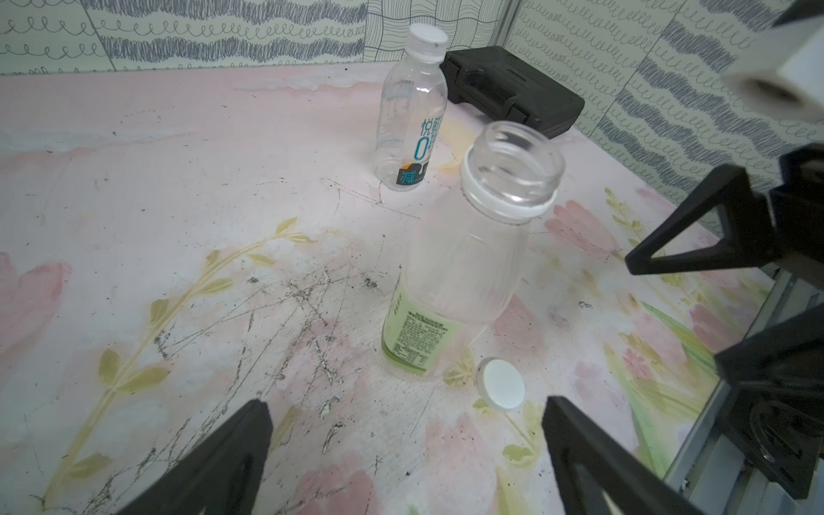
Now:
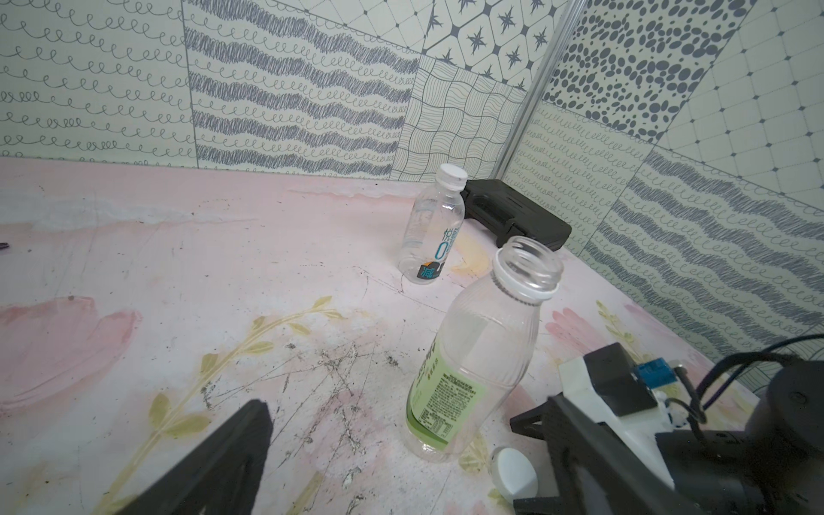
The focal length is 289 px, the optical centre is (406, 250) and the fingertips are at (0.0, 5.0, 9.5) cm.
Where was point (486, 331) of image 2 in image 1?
[456, 263]
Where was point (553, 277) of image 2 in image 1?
[547, 185]
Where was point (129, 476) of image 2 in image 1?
[87, 437]
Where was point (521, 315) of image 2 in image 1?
[501, 239]
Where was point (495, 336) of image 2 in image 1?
[468, 268]
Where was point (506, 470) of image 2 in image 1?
[492, 382]
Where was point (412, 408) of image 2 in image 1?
[385, 340]
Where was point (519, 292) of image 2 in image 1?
[495, 210]
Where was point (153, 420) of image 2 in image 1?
[105, 378]
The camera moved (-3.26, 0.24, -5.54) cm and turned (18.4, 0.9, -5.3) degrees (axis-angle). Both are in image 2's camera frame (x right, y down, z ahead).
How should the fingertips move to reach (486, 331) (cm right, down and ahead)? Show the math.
In image 1: (456, 263)
Lens distortion: small
Without the rotation = (456, 263) rotated by (-18.4, -0.9, 5.3) degrees = (449, 365)
Parallax in x = 449 - 486 = -37 px
Pixels from centre = 449 - 406 = 43 px
Depth = (focal length × move right - pixels from centre × move ahead) / parallax = (289 × (-3.26) - 43 × (-5.54)) / (-37) = (-942.14 - (-238.22)) / (-37) = -703.92 / (-37) = 19.0 cm
Right of the camera ≈ 5.2 cm
Down from the camera ≈ 5.0 cm
Offset = (right, down, depth) - fingertips = (5.2, 5.0, 19.0) - (0.0, 5.0, 9.5) = (5.2, 0.0, 9.5) cm
Would the fingertips close on that exact spot? no
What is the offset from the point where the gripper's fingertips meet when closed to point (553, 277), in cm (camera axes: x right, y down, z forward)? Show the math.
In image 1: (547, 185)
Lens distortion: small, but non-square pixels can throw off triangulation
Estimated depth ≈ 16.6 cm
Right of the camera = (x - centre x) × depth / focal length = (553 - 406) × 16.6 / 289 = 8.4 cm
Down from the camera = (y - centre y) × depth / focal length = (277 - 250) × 16.6 / 289 = 1.6 cm
Offset = (right, down, depth) - fingertips = (8.4, 1.6, 16.6) - (0.0, 5.0, 9.5) = (8.4, -3.4, 7.1) cm
Would the fingertips close on that exact spot? no
